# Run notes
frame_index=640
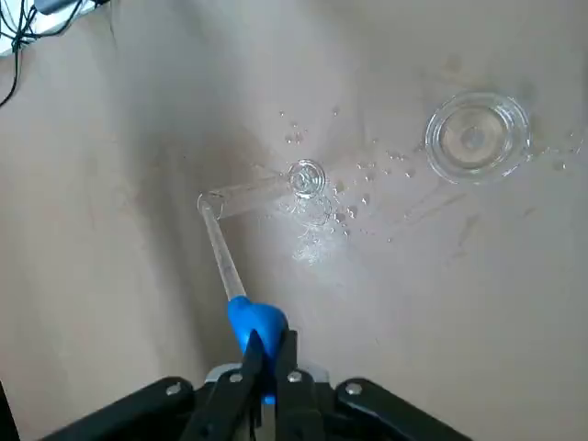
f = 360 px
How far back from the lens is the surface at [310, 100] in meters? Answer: 0.52m
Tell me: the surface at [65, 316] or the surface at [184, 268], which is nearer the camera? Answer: the surface at [184, 268]
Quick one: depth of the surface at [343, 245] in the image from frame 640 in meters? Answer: 0.55m
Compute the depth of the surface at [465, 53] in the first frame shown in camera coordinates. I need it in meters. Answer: 0.43m
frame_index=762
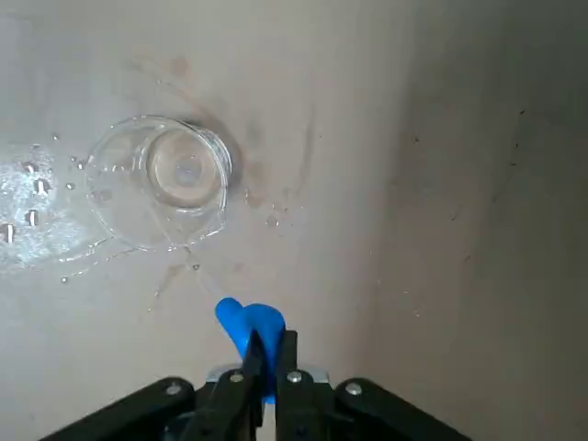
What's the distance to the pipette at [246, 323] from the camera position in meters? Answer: 0.15m
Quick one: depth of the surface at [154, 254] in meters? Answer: 0.37m
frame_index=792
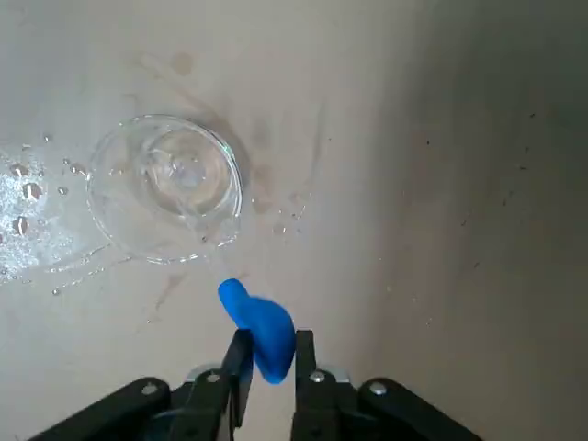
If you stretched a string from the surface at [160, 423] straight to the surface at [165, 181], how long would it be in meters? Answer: 0.27m
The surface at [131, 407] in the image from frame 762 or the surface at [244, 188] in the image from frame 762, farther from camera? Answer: the surface at [244, 188] in the image from frame 762
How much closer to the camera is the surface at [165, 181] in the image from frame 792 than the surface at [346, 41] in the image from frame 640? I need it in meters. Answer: 0.16m
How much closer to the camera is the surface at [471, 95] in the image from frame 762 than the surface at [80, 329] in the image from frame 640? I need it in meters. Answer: 0.54m
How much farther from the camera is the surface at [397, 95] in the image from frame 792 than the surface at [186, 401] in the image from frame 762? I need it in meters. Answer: 0.25m
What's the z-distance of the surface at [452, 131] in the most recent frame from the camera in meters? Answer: 0.36m
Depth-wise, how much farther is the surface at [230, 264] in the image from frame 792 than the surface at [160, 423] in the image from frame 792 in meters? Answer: 0.27m
